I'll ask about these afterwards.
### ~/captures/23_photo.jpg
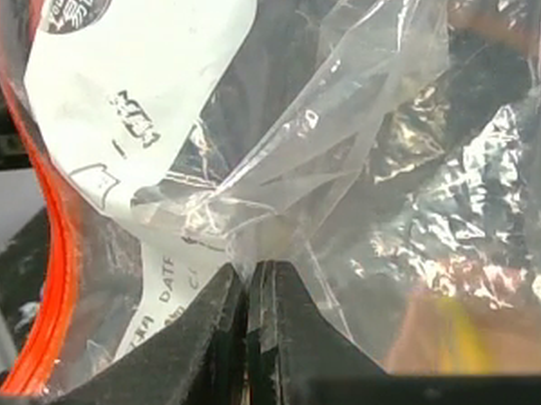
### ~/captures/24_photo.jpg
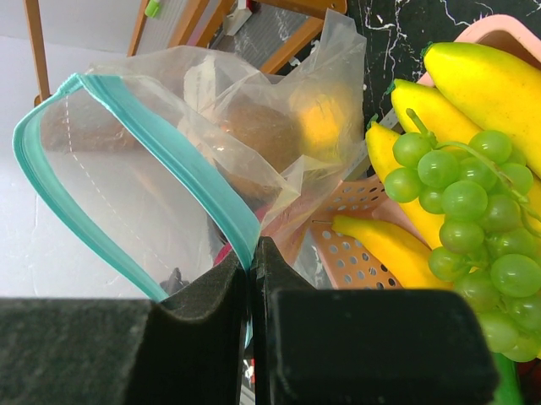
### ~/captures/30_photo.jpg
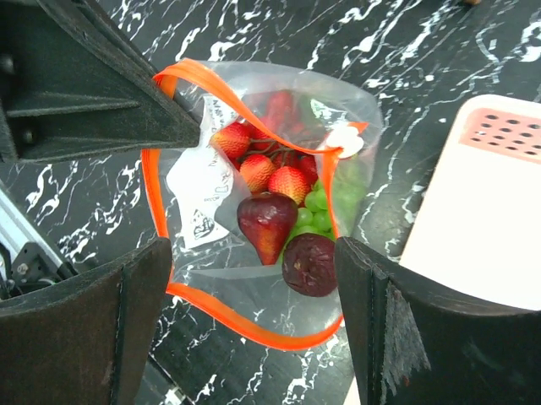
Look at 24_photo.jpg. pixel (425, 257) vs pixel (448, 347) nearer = pixel (448, 347)
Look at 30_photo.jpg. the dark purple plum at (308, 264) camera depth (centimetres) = 24.1
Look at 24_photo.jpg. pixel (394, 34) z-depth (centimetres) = 31.2
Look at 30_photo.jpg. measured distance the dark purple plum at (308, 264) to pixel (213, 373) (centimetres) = 22.3
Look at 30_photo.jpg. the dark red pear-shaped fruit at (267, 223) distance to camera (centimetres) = 26.0
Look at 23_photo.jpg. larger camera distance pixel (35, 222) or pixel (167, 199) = pixel (35, 222)
